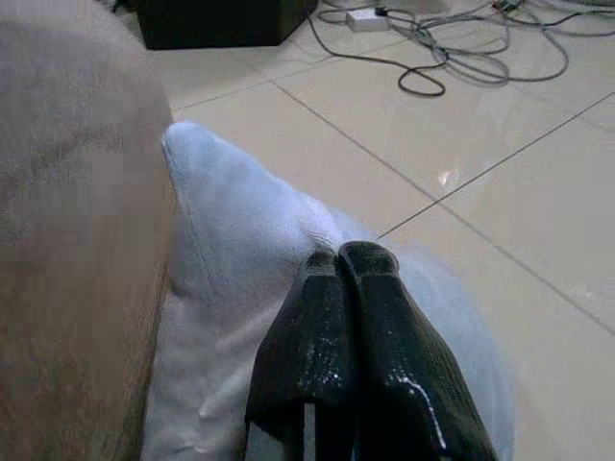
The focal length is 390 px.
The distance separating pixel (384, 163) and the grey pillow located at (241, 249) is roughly 70.7 cm.
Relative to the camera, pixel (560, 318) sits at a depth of 56.5 cm.
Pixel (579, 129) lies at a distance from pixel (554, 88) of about 19.2 cm.
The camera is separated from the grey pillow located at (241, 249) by 11.7 cm.
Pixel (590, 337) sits 54.7 cm from the camera.
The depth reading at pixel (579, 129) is 92.8 cm.
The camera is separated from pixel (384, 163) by 78.8 cm.
